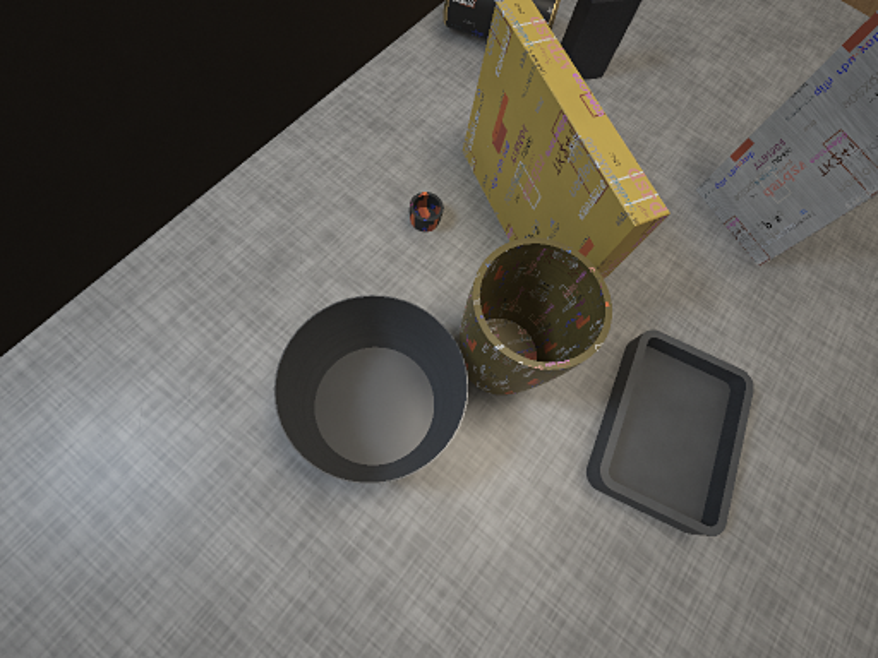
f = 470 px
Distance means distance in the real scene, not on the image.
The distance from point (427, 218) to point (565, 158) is 15 centimetres.
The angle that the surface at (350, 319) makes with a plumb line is 10°.
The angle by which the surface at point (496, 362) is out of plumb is 1°.
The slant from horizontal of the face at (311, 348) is 79°.
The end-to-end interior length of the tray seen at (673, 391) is 14 centimetres.
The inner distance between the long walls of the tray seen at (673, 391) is 9 centimetres.
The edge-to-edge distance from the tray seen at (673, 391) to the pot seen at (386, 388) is 13 centimetres.
